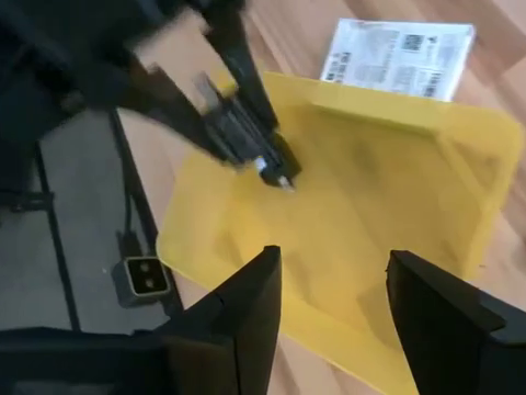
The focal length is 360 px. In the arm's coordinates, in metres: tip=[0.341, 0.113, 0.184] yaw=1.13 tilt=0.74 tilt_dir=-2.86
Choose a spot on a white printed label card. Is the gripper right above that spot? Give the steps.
White printed label card: at (400, 60)
Where the gripper would land: (450, 260)
Offset right in the picture ~ -0.025 m
Offset up in the picture ~ 0.164 m
Picture right, in the arm's axes = (cos(yaw), sin(yaw)) = (cos(1.13), sin(1.13)) = (0.427, 0.904)
Picture up, in the arm's axes = (-sin(yaw), cos(yaw)) = (-0.904, 0.427)
Move = offset right * picture right + offset up * picture up = -0.025 * (0.427, 0.904) + 0.164 * (-0.904, 0.427) = (-0.159, 0.047) m
Goal = tip + move = (0.341, 0.113) + (-0.159, 0.047) = (0.182, 0.160) m
Distance to move = sqrt((-0.159)**2 + 0.047**2) = 0.166 m
Lined up (within 0.02 m)? 0.166 >= 0.02, so no
